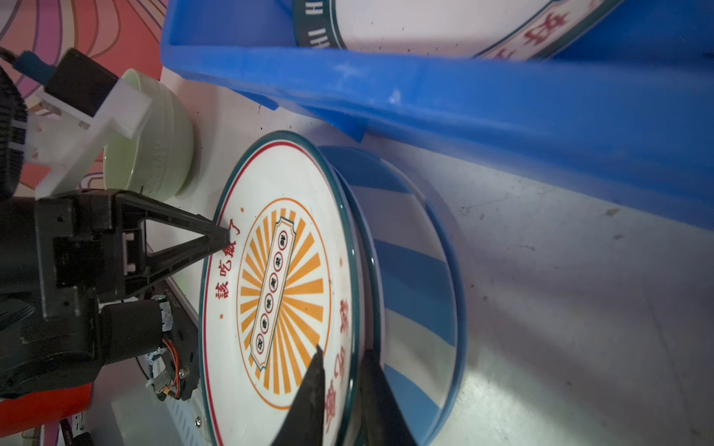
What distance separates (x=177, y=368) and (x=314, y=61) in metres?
0.348

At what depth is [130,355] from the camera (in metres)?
0.293

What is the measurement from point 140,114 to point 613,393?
28.8 centimetres

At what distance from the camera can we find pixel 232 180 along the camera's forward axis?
0.211 metres

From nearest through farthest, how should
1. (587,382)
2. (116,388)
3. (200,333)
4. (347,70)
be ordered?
(347,70)
(587,382)
(200,333)
(116,388)

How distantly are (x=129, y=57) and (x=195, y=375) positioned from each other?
0.523 m

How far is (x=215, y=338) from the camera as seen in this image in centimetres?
20.8

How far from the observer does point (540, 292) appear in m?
0.112

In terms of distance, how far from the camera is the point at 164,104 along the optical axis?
0.282m

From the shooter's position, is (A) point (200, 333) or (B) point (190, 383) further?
(B) point (190, 383)

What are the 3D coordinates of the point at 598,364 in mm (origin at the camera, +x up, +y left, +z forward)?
(-54, -103, 100)

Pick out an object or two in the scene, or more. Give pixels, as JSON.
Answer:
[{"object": "striped plate", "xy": [417, 278]}]

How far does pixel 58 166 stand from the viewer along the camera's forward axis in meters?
0.155

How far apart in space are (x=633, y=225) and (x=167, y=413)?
464 millimetres

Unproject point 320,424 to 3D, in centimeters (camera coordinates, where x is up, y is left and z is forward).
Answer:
(-4.7, 0.5, 6.2)

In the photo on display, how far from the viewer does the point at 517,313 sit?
0.117 metres

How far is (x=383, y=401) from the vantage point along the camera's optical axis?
6.8 cm

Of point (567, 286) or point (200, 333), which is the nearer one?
point (567, 286)
